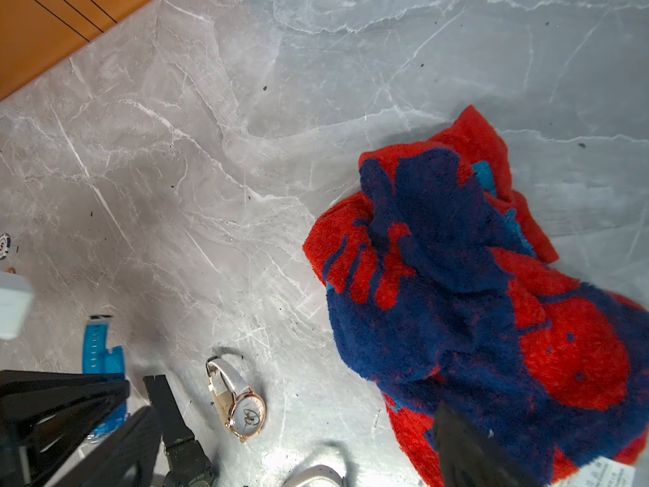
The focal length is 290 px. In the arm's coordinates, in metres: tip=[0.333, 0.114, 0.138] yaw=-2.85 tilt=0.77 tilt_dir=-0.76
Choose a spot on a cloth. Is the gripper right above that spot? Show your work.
Cloth: pixel (460, 323)
Spot straight below the gripper: (362, 377)
Error right in the image ~ 0.052 m
Error up in the image ~ 0.029 m
Image right, in the arm's axes = (cos(yaw), sin(yaw)) = (cos(-2.85), sin(-2.85)) = (-0.958, -0.287)
Image up, in the arm's axes = (-sin(yaw), cos(yaw)) = (0.287, -0.958)
Move = error right * image right + error up * image up = 0.052 * (-0.958, -0.287) + 0.029 * (0.287, -0.958) = (-0.041, -0.043) m
Goal = tip + move = (0.333, 0.114) + (-0.041, -0.043) = (0.292, 0.071) m
Distance to move = sqrt((-0.041)**2 + (-0.043)**2) = 0.059 m
Lined up (within 0.02 m)? 0.059 >= 0.02, so no
